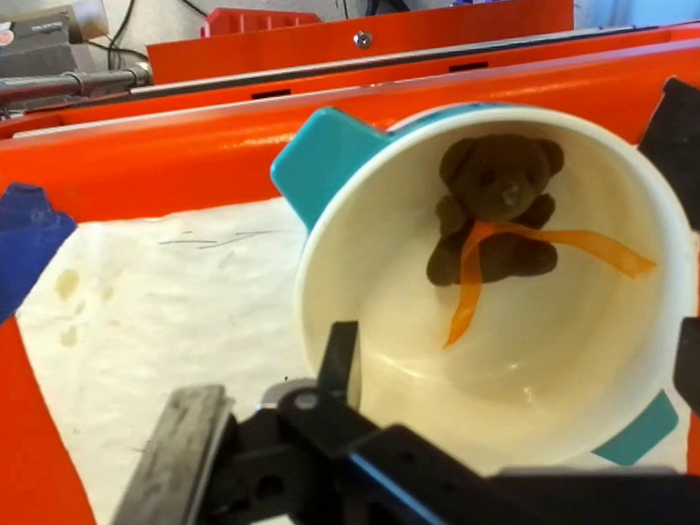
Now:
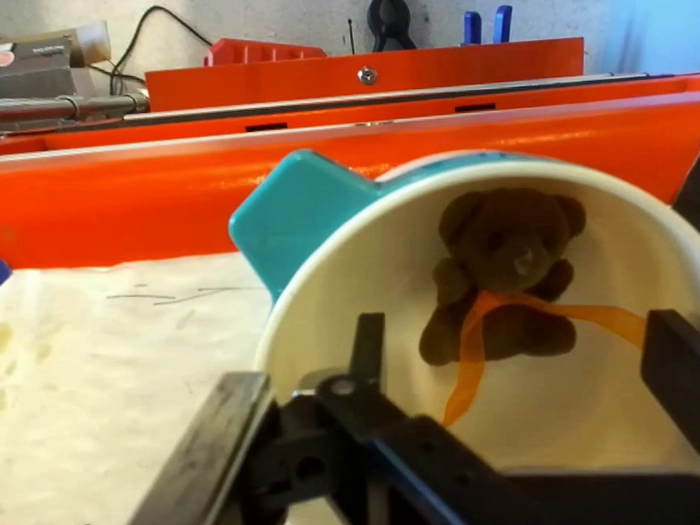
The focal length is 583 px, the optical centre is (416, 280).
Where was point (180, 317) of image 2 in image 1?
[221, 259]
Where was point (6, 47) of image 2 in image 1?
[5, 26]
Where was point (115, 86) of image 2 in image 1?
[113, 60]
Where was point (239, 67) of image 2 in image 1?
[237, 36]
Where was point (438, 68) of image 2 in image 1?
[431, 29]
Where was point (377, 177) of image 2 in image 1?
[387, 128]
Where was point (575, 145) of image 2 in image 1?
[554, 94]
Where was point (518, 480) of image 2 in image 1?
on the gripper
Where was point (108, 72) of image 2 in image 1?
[105, 47]
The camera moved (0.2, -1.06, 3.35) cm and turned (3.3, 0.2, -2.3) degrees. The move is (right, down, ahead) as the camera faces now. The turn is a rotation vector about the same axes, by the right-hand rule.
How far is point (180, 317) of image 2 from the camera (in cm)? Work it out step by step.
Match in image 1: (221, 259)
Lens distortion: small
Corrected for the turn = (221, 259) rotated by (-3.3, -0.2, 2.3) degrees = (219, 285)
Shift in x = 219 - 180 = 39 px
Pixels from centre = 219 - 416 = -197 px
Depth = (focal length * move right - pixels from centre * move ahead) / shift = (583 * 0.2 - (-197) * 3.35) / 39 = (116.6 - (-659.95)) / 39 = 776.55 / 39 = 19.9 cm
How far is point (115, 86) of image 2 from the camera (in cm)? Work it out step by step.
Match in image 1: (113, 60)
Lens distortion: small
Corrected for the turn = (113, 60) rotated by (-3.3, -0.2, 2.3) degrees = (125, 86)
Shift in x = 125 - 115 = 10 px
Pixels from centre = 125 - 416 = -291 px
Depth = (focal length * move right - pixels from centre * move ahead) / shift = (583 * 0.2 - (-291) * 3.35) / 10 = (116.6 - (-974.85)) / 10 = 1091.45 / 10 = 109.1 cm
